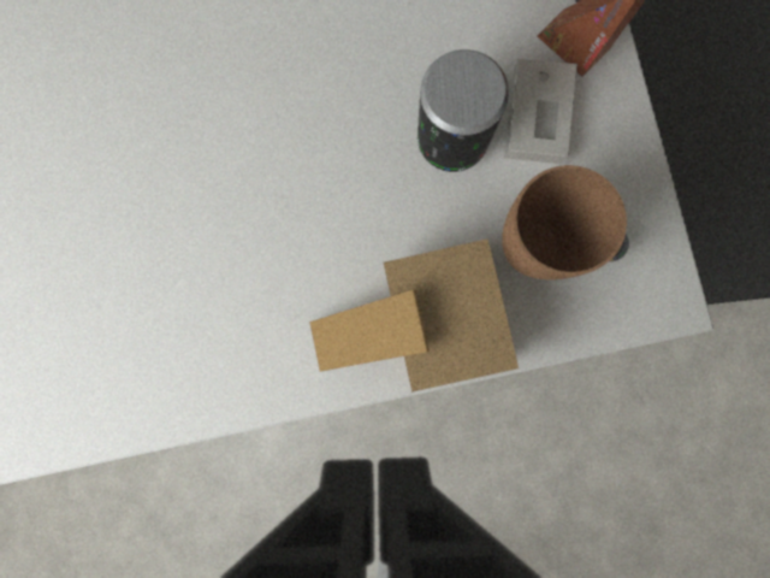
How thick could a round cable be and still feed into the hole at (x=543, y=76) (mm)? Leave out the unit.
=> 11
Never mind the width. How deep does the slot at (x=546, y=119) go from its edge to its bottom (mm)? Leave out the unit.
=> 19
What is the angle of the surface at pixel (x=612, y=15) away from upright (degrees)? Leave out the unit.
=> 0
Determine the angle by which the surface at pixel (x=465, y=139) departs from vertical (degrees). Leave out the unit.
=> 1
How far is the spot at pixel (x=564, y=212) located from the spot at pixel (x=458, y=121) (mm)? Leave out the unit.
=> 140
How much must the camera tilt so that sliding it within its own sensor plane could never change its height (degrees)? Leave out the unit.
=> 6
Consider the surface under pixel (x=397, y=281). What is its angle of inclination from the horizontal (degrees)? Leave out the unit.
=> 0
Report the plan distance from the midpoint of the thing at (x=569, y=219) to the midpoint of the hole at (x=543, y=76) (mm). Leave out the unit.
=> 167
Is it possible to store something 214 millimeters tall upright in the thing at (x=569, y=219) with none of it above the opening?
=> no
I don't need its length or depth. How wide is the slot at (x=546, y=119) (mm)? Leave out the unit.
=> 21
